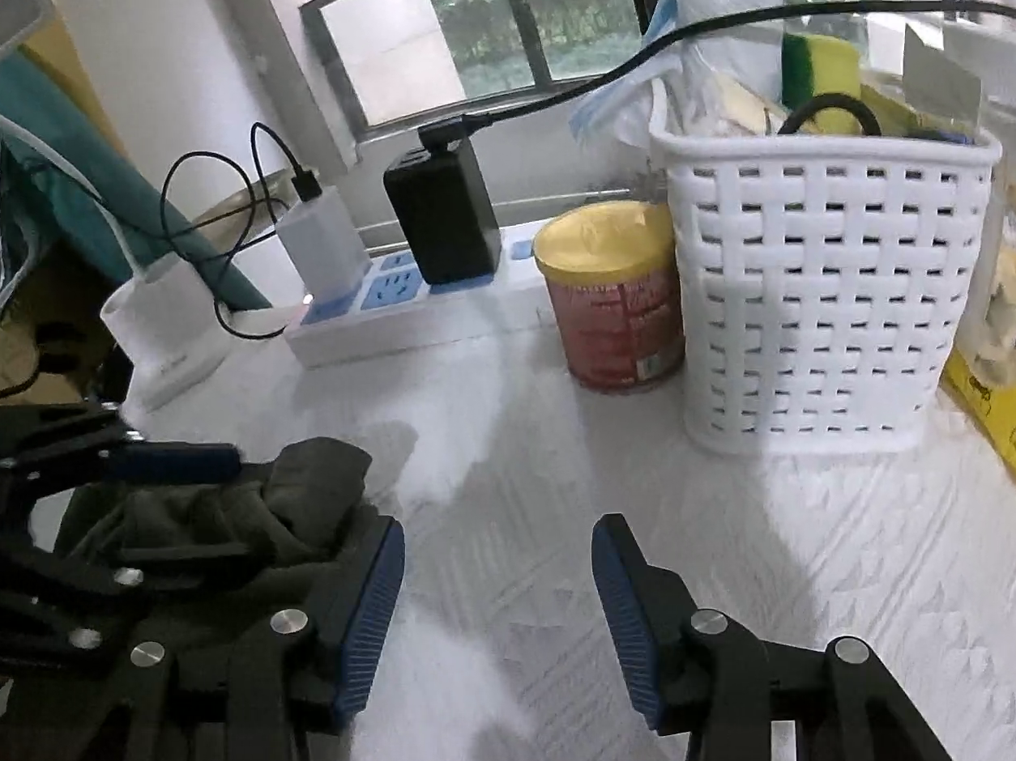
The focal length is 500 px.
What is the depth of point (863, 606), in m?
0.110
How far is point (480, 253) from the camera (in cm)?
23.2
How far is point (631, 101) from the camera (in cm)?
15.5
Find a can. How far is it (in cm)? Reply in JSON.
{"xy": [604, 259], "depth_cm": 16.6}
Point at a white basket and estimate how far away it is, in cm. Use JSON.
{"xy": [825, 255], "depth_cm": 10.0}
